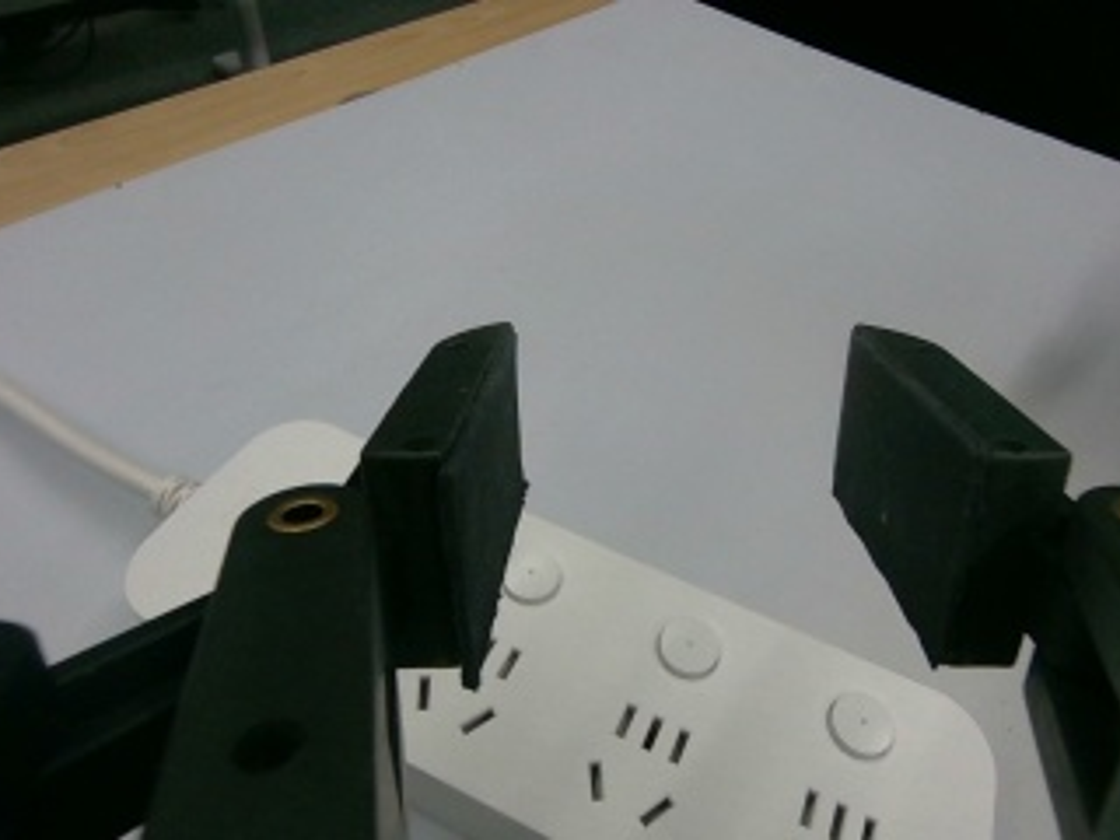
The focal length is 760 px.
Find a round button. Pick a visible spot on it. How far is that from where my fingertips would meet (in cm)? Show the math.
Where the fingertips would meet: pixel (698, 433), depth ≈ 11.2 cm
Round button: pixel (859, 722), depth ≈ 17.0 cm
Forward = object depth - fingertip depth = 17.0 - 11.2 = 5.8 cm
Right of the fingertips ≈ 4.2 cm
Down from the fingertips ≈ 6.6 cm
Straight-line distance = √(forward² + right² + down²) = √(5.8² + 4.2² + 6.6²) = 9.7 cm
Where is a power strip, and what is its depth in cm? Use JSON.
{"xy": [663, 719], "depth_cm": 16.8}
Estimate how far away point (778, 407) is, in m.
0.278
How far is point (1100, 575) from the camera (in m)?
0.069
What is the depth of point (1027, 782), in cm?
19.7
